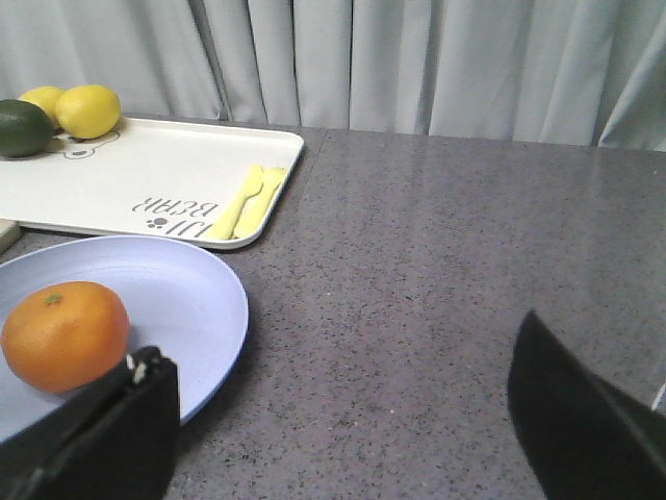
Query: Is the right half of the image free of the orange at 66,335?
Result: yes
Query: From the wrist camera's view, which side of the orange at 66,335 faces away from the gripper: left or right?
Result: left
